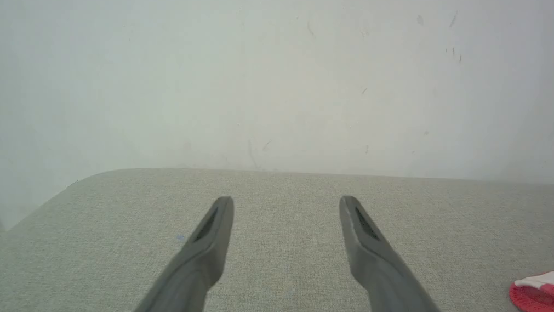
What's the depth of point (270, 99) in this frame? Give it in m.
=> 0.597 metres
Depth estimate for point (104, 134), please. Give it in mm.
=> 668 millimetres
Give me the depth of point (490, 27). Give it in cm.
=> 49.7 centimetres
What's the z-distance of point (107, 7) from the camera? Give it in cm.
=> 55.3 centimetres
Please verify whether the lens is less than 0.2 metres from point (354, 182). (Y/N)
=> N
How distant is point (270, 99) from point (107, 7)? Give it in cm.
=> 35.5 centimetres
